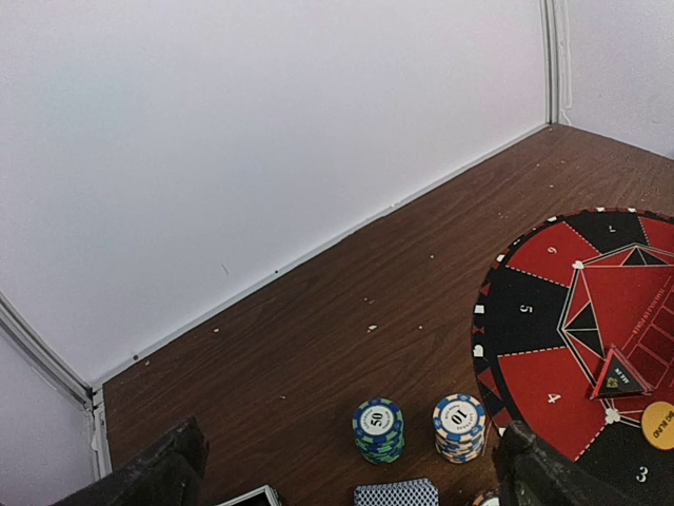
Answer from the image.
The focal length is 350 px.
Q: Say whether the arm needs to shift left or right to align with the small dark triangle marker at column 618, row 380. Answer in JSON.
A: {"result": "right"}
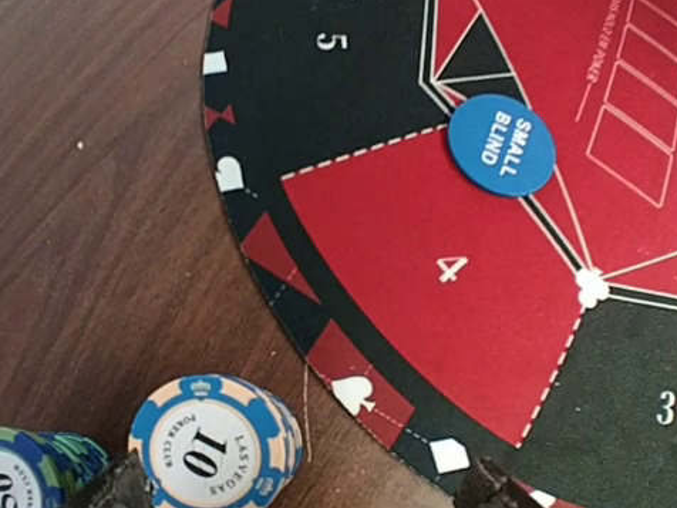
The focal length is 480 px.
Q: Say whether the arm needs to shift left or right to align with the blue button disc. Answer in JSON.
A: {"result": "right"}
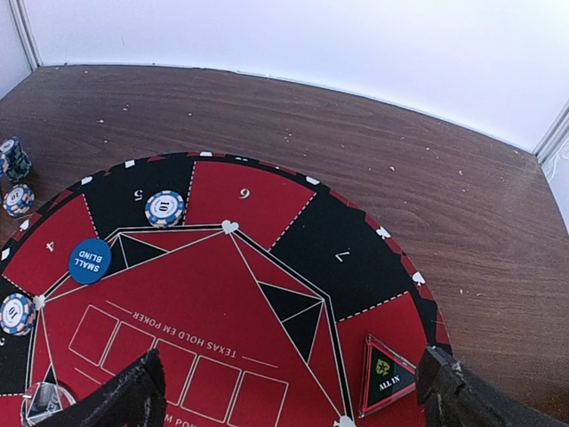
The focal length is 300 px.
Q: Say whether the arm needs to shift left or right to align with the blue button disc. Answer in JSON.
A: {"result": "left"}
